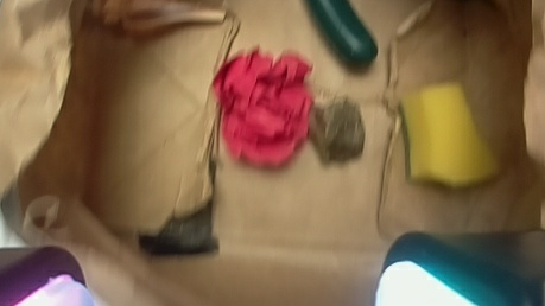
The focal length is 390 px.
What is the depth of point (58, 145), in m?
0.235
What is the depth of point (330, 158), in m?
0.228
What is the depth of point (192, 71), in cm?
25.6
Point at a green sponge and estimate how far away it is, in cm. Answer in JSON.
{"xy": [444, 135], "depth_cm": 20.7}
